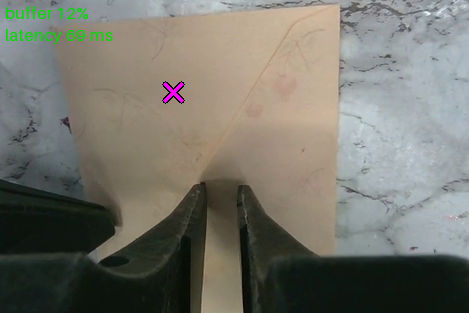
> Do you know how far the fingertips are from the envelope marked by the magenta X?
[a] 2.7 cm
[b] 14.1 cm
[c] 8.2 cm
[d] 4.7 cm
[d]
